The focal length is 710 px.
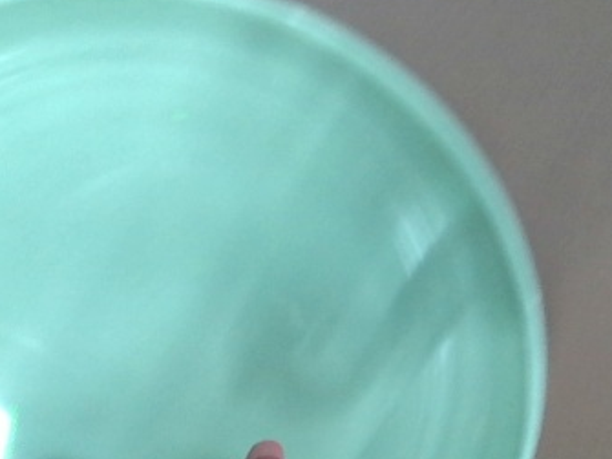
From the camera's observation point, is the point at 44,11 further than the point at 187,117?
No

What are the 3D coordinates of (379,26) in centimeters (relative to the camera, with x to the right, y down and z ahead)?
(1.8, -5.1, 18.1)

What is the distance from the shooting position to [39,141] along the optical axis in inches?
6.80

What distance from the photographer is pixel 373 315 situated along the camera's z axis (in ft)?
0.62

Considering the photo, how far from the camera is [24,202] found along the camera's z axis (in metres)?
0.18

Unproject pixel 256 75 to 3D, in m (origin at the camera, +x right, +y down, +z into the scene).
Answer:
(-0.012, -0.036, 0.170)

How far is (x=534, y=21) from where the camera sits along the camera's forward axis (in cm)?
18.4

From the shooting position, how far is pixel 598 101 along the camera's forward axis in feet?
0.62

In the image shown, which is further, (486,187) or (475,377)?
(475,377)

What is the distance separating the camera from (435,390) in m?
0.19

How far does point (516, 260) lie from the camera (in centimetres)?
16.6

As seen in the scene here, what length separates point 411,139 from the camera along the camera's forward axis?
166 mm

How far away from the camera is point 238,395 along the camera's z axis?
0.627 feet

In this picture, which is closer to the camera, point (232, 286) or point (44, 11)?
point (44, 11)

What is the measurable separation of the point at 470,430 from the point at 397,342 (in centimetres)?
3.0

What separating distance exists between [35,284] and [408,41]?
4.47 inches

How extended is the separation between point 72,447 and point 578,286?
14.7 cm

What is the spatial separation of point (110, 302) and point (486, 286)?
96 millimetres

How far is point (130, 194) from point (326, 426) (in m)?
0.08

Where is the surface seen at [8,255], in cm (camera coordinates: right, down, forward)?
(-7.6, 0.7, 17.8)

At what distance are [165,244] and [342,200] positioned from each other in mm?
47
